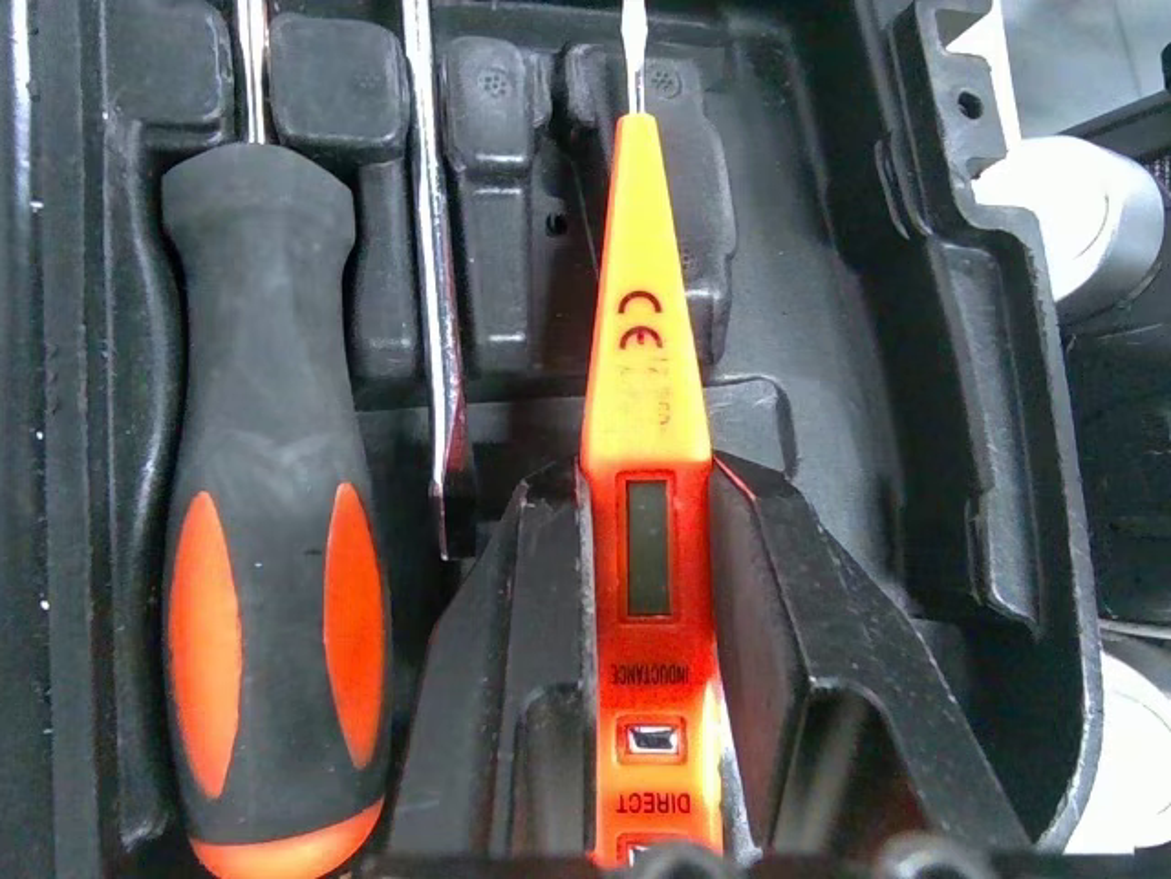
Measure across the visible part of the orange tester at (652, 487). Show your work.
Actual size ≈ 1.4 cm
Edge pixels: (590, 490), (708, 486)
Size in pixels = √((708 − 590)² + (490 − 486)²) = 118 px
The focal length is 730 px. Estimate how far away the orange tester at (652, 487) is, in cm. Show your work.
Distance from the camera = focal length × actual size / size in pixels = 730 × 1.4 / 118 = 8.7 cm
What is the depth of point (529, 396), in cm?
11.4
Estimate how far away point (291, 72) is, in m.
0.098
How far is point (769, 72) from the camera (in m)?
0.137
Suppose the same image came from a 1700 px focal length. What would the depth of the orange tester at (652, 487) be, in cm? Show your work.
Distance from the camera = focal length × actual size / size in pixels = 1700 × 1.4 / 118 = 20.2 cm
